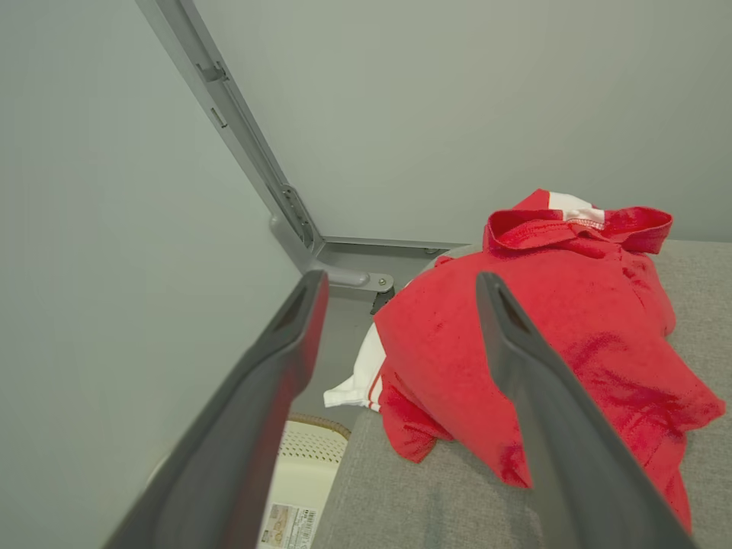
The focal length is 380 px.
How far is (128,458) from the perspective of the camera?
54.6 centimetres

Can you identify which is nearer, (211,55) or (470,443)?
(470,443)

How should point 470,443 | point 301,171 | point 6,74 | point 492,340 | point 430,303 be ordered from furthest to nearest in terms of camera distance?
point 301,171 > point 6,74 > point 430,303 > point 470,443 > point 492,340

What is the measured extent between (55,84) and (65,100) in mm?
19

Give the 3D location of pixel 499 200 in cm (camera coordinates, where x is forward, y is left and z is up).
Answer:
(64.5, -24.0, 13.4)

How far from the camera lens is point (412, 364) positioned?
239mm

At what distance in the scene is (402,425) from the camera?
0.270 meters

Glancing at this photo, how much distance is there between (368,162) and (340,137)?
2.67 inches

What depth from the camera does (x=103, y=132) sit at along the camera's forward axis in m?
0.472

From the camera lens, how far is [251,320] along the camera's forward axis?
71.5 cm

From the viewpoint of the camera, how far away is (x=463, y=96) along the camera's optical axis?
53.6 cm

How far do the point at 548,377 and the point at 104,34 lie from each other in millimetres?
619

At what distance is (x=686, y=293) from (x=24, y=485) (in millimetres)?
714

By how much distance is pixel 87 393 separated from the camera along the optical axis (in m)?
0.492

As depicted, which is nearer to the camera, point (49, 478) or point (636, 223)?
point (636, 223)

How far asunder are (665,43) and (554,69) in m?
0.124

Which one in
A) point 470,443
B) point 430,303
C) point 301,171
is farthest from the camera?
point 301,171

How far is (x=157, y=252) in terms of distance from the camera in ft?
1.806

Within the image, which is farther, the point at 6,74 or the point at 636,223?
the point at 6,74

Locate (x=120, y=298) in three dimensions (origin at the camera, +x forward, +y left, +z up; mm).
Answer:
(513, 327, -31)

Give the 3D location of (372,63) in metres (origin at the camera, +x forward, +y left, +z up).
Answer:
(0.556, -0.011, 0.326)

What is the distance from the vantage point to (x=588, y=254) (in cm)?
23.9

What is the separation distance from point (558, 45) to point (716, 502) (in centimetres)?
49.1
